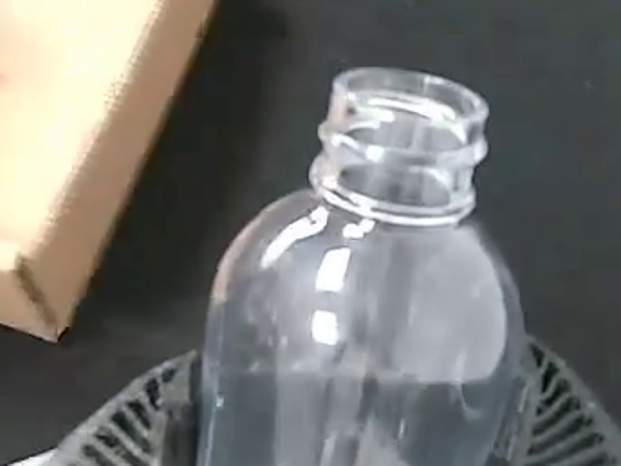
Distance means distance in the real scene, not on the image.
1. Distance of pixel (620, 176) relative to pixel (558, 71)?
4.4 centimetres
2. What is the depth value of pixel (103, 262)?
24.2 centimetres
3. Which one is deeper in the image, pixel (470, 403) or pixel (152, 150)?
pixel (152, 150)
